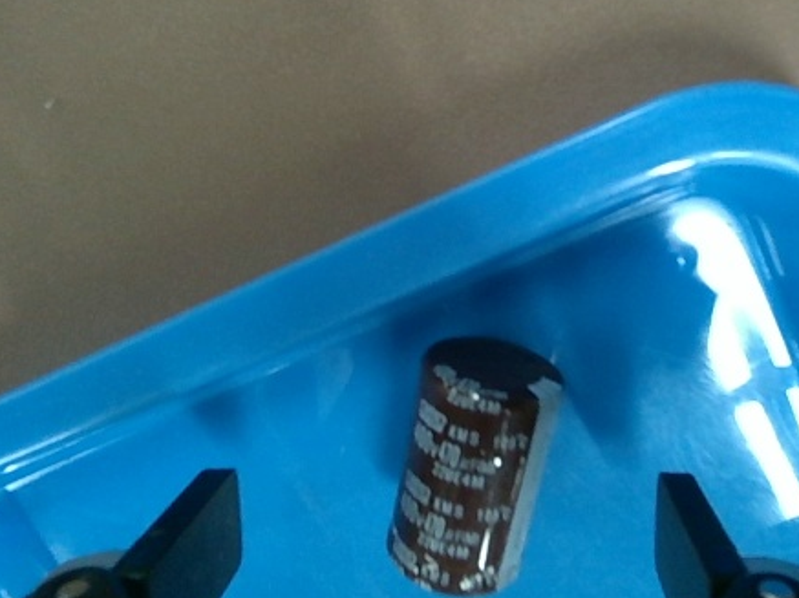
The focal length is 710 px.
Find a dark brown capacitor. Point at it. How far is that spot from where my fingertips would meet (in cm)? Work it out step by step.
Where the fingertips would meet: at (447, 513), depth: about 16.4 cm
Dark brown capacitor: at (489, 401), depth: about 13.2 cm
Ahead = object depth - fingertip depth = 13.2 - 16.4 = -3.2 cm
Right of the fingertips: about 1.0 cm
Down from the fingertips: about -3.3 cm
Total distance = sqrt(ahead^2 + right^2 + down^2) = sqrt((-3.2)^2 + 1.0^2 + (-3.3)^2) = 4.7 cm
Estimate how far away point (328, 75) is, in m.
0.148
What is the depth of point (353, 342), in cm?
15.9
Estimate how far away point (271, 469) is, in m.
0.168
